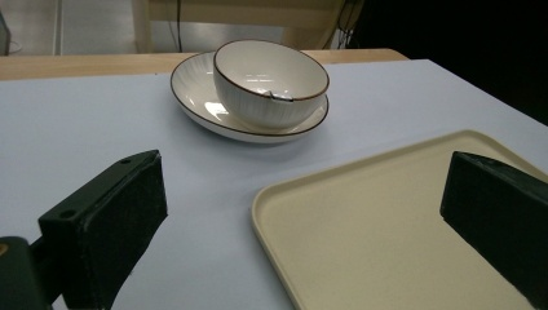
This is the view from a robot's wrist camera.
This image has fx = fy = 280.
- Judging by the image, which way, down or up, should the plate at <193, 84> go to reach the tray at <366, 251>?
- down
- With the tray at <366, 251> as the goal, is the required motion of the plate at <193, 84> to the left or to the right in the image?
- right
- Would a person carrying the tray at <366, 251> over to the bowl at <270, 80> have to move it toward the right or the left side of the photo?
- left
- Does the bowl at <270, 80> have a width larger than 80 millimeters?
- yep
